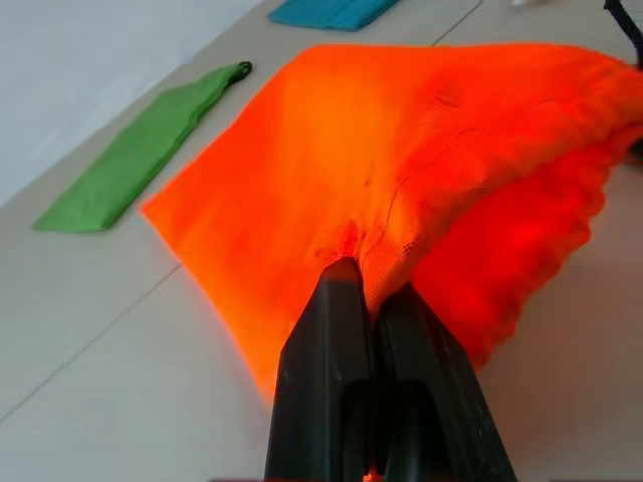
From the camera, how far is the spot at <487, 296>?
About 0.099 m from the camera.
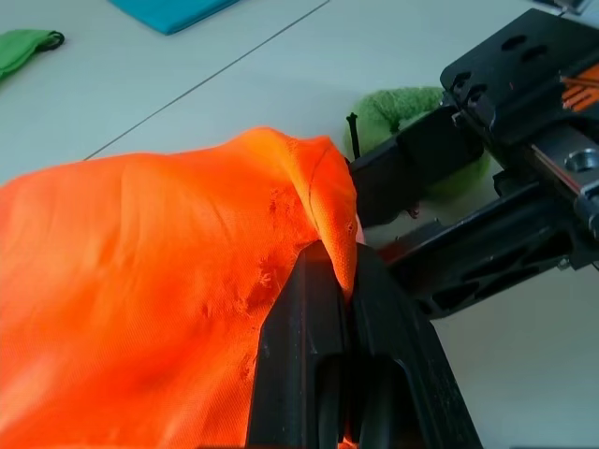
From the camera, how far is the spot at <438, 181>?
About 0.140 m from the camera.
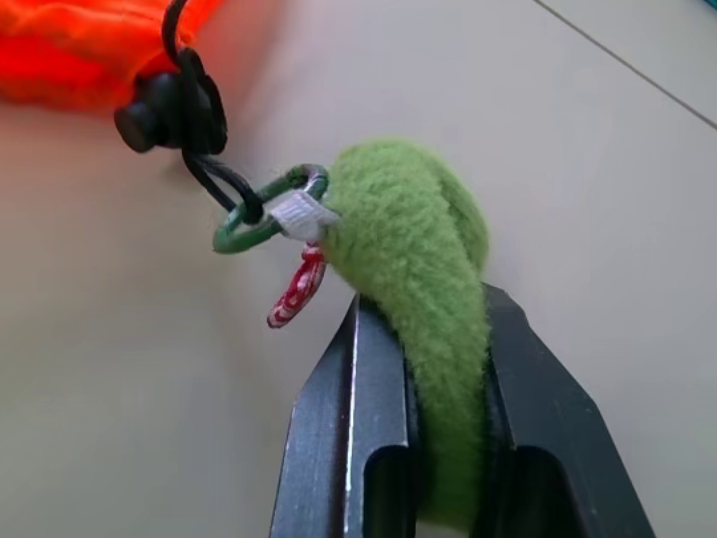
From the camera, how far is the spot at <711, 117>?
About 0.194 m from the camera.
